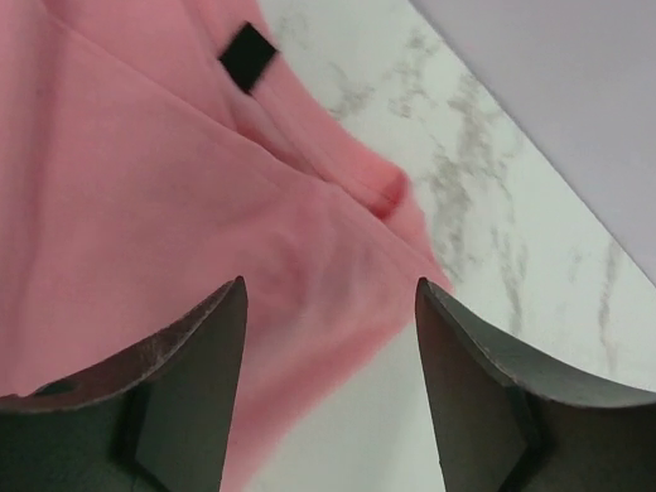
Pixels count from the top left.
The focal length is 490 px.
(1) how wide would u say the small black tag is
Solution: 1.4 centimetres
(2) What is the Euclidean distance between the small black tag located at (x=250, y=52) and the pink cloth located at (x=112, y=181)?
Solution: 6.5 centimetres
